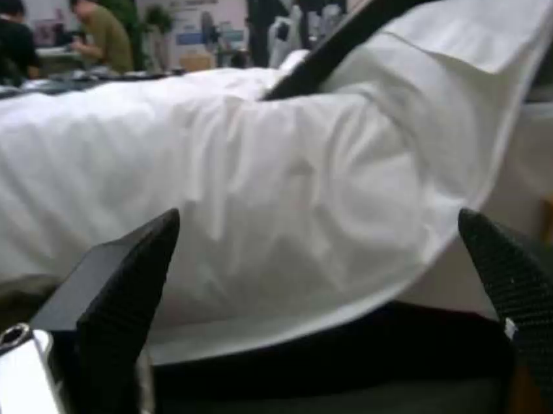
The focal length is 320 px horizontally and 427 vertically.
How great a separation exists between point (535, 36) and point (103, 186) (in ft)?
1.585

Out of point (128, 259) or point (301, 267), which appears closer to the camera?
point (128, 259)

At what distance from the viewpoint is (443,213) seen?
0.336 m

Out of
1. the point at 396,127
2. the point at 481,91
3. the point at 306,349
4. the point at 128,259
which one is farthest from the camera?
the point at 306,349

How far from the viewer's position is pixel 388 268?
14.28 inches

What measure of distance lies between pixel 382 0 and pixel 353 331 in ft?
1.181

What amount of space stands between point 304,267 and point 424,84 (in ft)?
0.680

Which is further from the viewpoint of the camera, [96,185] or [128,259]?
[96,185]

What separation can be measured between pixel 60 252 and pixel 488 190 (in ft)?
1.661

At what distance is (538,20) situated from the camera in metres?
0.290

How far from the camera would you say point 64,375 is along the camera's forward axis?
71 millimetres

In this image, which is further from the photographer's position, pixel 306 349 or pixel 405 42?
pixel 306 349

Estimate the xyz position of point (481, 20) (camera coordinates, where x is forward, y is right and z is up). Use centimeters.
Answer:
(32.2, 21.4, 14.6)

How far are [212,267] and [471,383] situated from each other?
0.497m

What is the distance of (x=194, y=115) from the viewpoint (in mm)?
418

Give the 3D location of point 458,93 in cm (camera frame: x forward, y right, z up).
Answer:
(32.0, 18.8, 8.8)

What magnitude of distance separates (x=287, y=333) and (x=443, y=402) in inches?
13.93

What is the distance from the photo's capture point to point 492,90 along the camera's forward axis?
0.297 m

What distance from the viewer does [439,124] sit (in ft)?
1.096

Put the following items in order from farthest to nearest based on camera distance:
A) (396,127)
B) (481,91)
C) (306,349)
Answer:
(306,349)
(396,127)
(481,91)

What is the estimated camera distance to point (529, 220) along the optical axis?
0.412 m

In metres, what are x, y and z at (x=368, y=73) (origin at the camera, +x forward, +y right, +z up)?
(0.403, 0.118, 0.128)

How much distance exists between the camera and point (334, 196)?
37.8 cm
